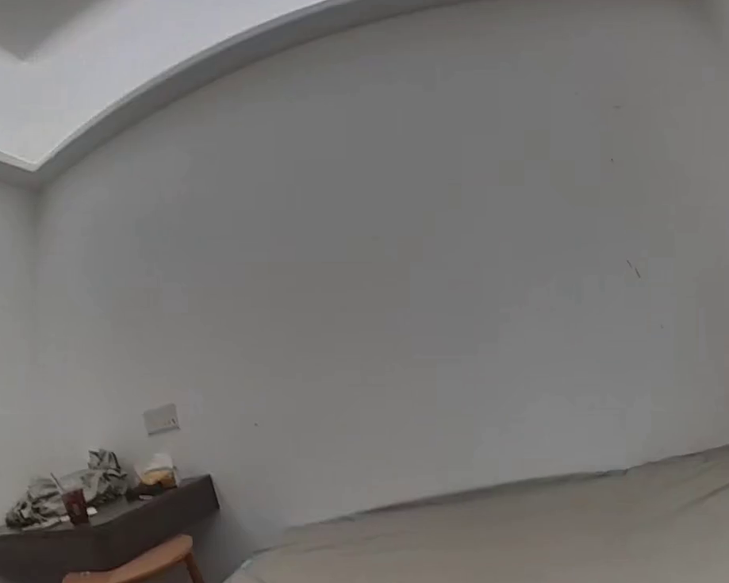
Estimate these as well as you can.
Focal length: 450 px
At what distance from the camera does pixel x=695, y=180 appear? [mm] Approximately 1276 millimeters.
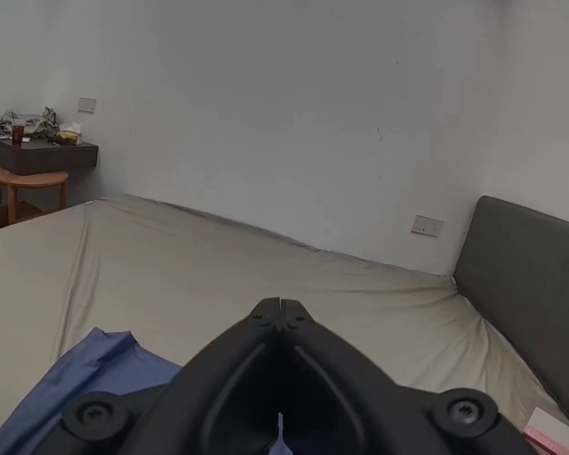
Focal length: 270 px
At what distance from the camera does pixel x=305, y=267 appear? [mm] Approximately 1147 millimeters.
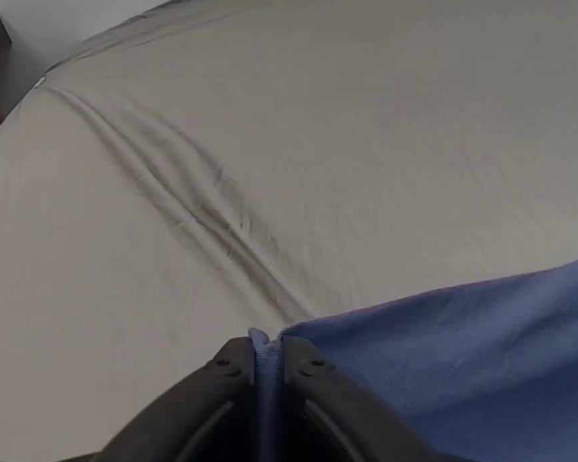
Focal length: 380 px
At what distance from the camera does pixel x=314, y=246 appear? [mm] Approximately 278 millimeters.
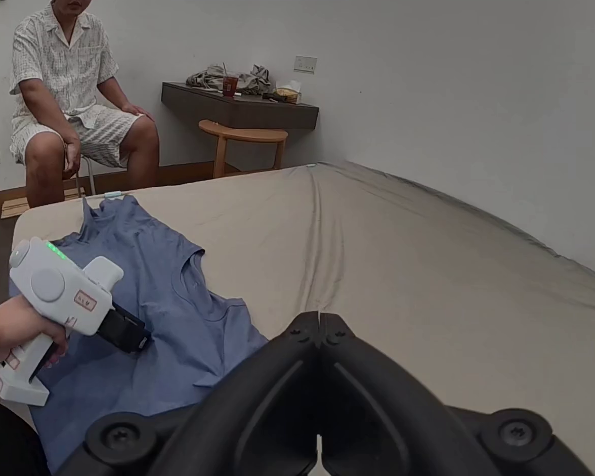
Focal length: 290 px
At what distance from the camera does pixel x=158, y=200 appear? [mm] Approximately 768 millimeters.
